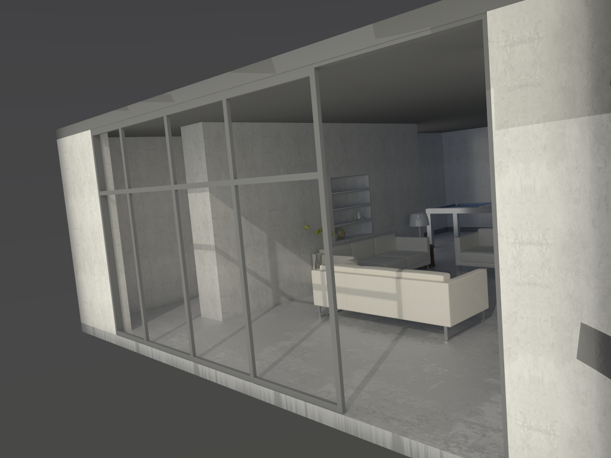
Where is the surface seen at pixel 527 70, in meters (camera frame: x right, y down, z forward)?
(1.09, -0.78, 2.59)

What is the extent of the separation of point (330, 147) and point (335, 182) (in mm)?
655

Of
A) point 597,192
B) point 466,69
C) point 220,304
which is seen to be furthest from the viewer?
point 220,304

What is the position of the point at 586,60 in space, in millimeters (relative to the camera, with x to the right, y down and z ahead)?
(1276, -765, 2400)

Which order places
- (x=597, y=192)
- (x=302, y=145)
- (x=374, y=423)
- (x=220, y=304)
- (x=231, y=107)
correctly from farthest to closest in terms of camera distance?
(x=302, y=145) → (x=220, y=304) → (x=231, y=107) → (x=374, y=423) → (x=597, y=192)

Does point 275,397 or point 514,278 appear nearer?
point 514,278

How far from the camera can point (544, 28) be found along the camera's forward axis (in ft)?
8.24

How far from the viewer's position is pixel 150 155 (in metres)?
7.76

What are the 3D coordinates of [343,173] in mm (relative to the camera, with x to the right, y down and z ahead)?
(602, -863, 8277)

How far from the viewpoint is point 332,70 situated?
12.8 ft

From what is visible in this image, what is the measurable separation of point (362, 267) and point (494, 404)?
247 cm

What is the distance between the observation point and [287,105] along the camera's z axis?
5.65 metres

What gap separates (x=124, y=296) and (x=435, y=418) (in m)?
4.32

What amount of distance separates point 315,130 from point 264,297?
3.92 m

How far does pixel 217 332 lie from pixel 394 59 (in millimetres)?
3875

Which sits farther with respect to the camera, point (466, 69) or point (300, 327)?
point (300, 327)

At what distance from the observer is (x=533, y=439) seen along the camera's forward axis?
283cm

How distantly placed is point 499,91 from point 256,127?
468 cm

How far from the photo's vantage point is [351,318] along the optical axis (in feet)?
20.7

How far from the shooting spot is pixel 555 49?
249 centimetres

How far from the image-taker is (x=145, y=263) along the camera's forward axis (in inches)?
304

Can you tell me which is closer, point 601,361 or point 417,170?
point 601,361

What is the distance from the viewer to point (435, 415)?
3709mm
